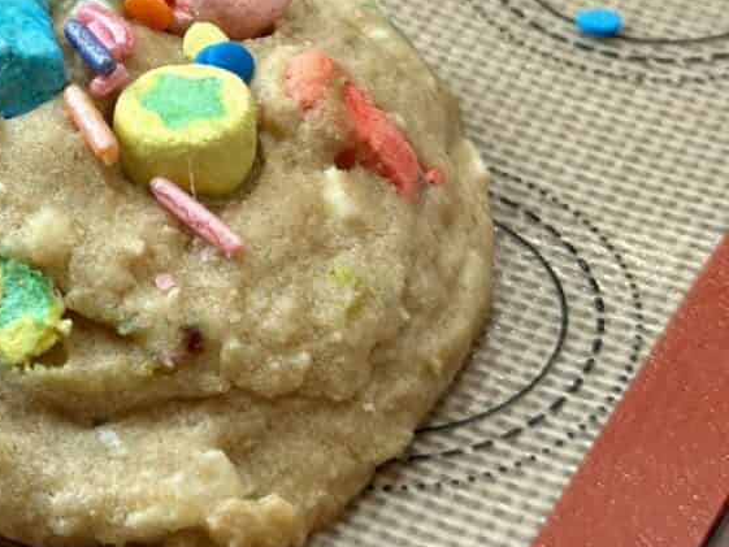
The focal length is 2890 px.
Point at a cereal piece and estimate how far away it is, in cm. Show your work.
Pixel: (187, 127)
Endpoints: (115, 112), (256, 143)
Span in pixels = sqrt((256 - 115)^2 + (143 - 112)^2) = 144 px
Actual span: about 1.3 cm
Depth = focal length * actual span / span in pixels = 2890 * 1.3 / 144 = 26.1 cm
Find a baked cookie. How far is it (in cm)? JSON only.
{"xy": [96, 235], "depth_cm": 25.4}
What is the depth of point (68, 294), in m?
0.252
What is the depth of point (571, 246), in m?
0.277
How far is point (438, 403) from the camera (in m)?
0.262
